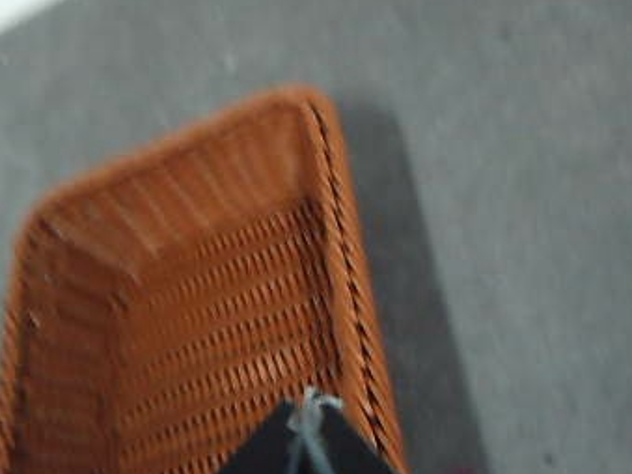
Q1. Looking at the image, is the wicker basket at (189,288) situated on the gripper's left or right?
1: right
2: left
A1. 2: left

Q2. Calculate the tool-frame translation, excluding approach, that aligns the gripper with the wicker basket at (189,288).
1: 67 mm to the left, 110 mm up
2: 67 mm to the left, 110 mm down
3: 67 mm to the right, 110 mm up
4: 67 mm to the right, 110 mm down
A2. 2: 67 mm to the left, 110 mm down

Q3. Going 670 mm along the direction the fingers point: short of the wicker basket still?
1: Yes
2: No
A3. 2: No

